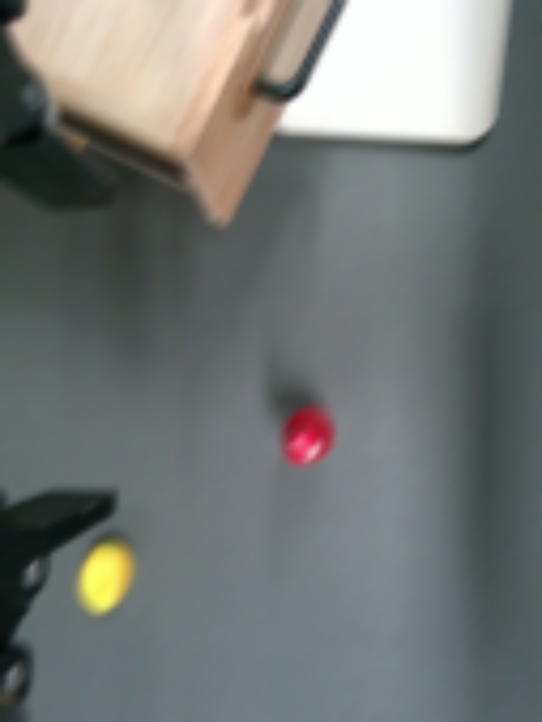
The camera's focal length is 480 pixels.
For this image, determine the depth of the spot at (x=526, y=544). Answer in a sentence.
The camera is 555 mm from the spot at (x=526, y=544).

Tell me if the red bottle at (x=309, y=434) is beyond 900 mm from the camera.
No.

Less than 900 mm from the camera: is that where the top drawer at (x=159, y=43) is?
Yes.

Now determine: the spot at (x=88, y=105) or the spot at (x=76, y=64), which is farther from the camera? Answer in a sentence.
I think the spot at (x=76, y=64).

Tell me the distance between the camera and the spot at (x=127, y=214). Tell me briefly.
621 mm or so.

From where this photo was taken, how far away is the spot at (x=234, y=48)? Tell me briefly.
Maybe 299 mm.

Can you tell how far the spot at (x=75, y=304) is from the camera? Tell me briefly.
Close to 627 mm.

